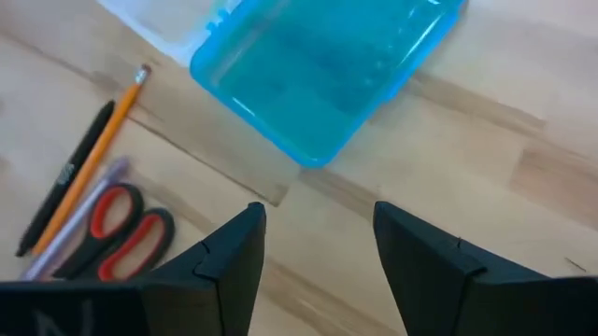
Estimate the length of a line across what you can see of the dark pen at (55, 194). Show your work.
Physical size: about 14.6 cm
Edges: (19, 256), (112, 99)
Size in pixels = sqrt((112 - 19)^2 + (256 - 99)^2) = 182 px
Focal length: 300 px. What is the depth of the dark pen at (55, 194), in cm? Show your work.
Distance = focal length * physical size / size in pixels = 300 * 14.6 / 182 = 24.1 cm
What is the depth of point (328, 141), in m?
0.227
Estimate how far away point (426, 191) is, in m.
0.209
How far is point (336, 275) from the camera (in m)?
0.205
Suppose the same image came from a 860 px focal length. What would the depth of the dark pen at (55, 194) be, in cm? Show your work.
Distance = focal length * physical size / size in pixels = 860 * 14.6 / 182 = 69.0 cm
